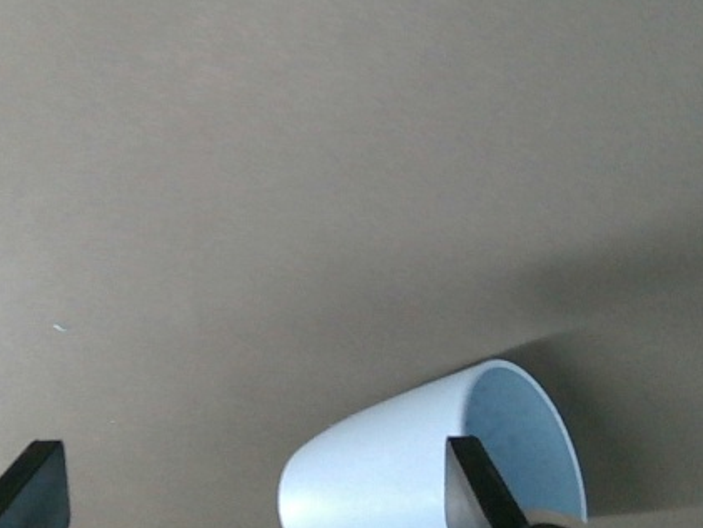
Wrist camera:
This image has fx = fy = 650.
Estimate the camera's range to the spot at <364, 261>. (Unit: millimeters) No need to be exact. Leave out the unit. 274
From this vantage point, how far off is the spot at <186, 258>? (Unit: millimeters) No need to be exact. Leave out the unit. 315
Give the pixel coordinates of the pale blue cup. <421, 490>
